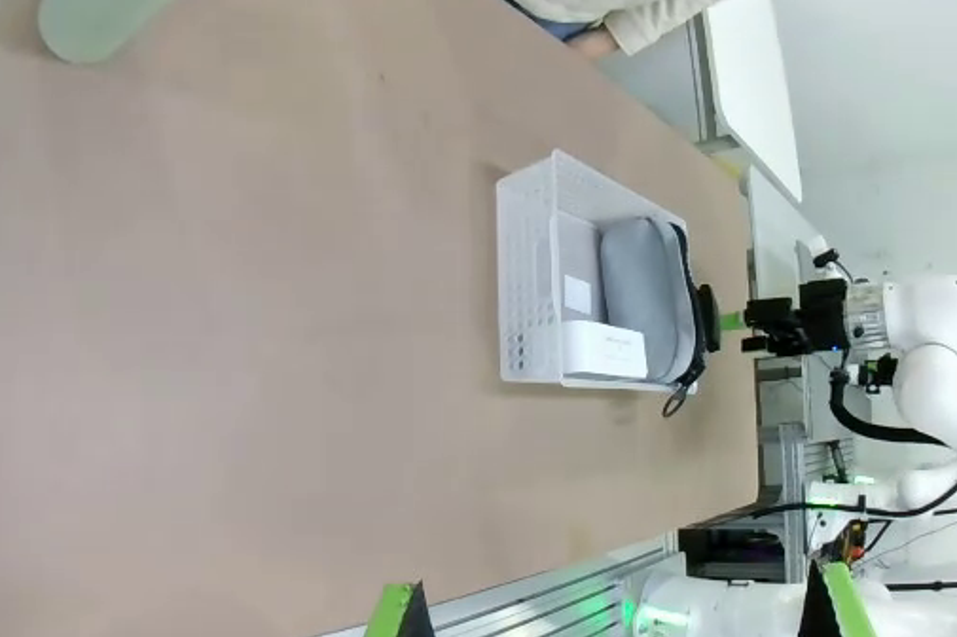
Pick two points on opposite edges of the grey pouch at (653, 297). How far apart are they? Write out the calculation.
True size ~ 20.2 cm
Edge pixels: (625, 221), (688, 387)
Apparent size = sqrt((688 - 625)**2 + (387 - 221)**2) = 178 px
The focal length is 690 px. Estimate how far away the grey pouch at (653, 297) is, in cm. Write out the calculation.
Distance from the camera = focal length * true size / apparent size = 690 * 20.2 / 178 = 78.3 cm
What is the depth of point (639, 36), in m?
0.882
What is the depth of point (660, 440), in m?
0.880
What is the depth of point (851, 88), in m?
2.849
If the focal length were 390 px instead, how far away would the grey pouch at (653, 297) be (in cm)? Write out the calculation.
Distance from the camera = focal length * true size / apparent size = 390 * 20.2 / 178 = 44.3 cm
